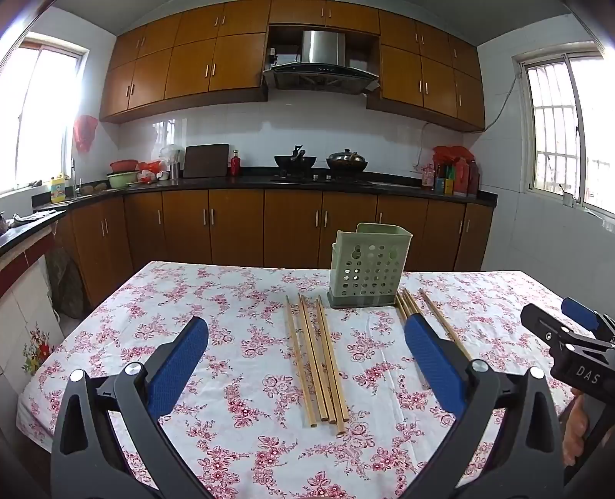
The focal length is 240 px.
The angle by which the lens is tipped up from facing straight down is 70 degrees.
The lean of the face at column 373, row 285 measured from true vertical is 1 degree.
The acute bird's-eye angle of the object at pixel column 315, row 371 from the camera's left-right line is 82 degrees.
